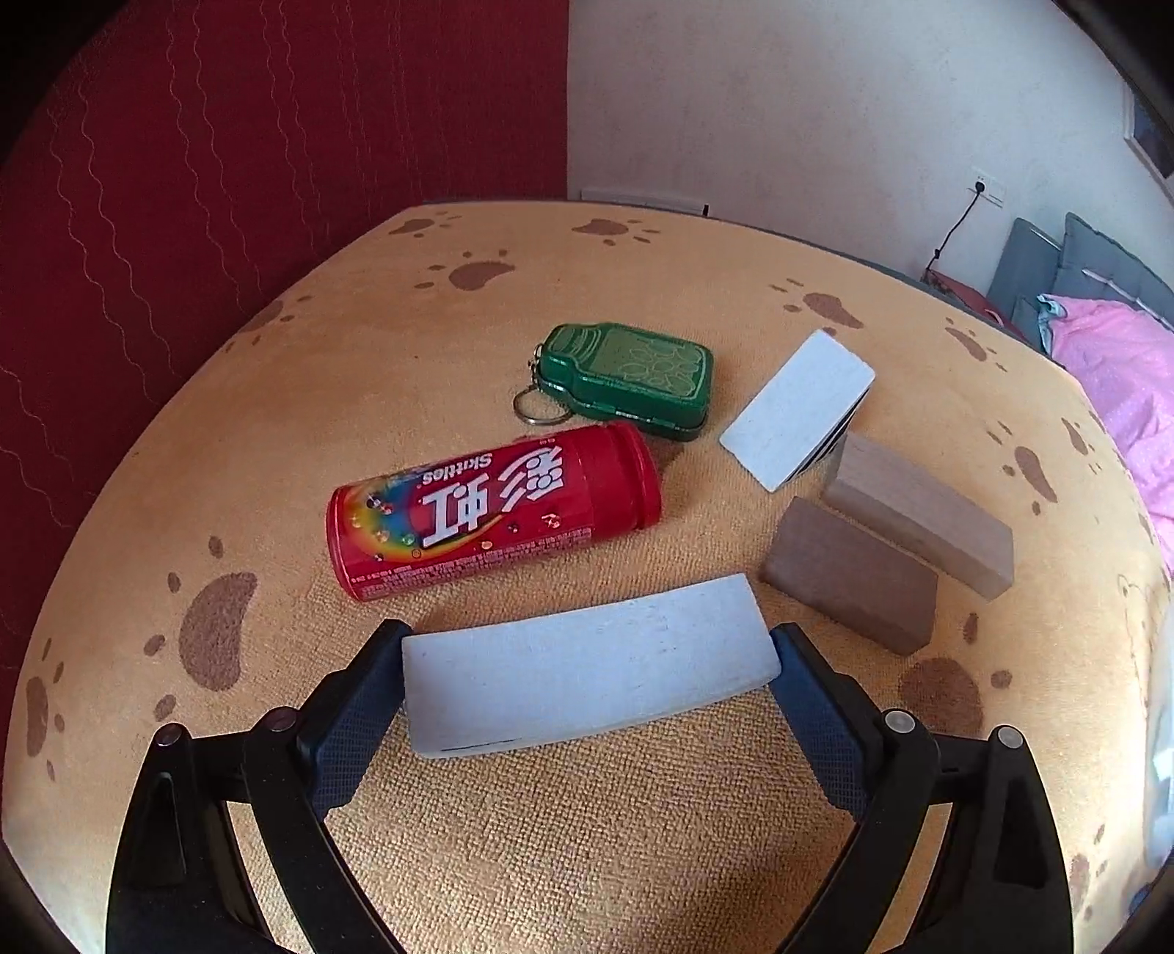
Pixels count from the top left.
If I'm looking through this camera, how far away is the red can, in cm?

Approx. 11.0 cm

How far does the white slab at (577, 674) lie from the point of view of this shot, in cm?

Approx. 9.7 cm

How wide is the red can from the gripper's point of view, in cm?

Approx. 3.0 cm

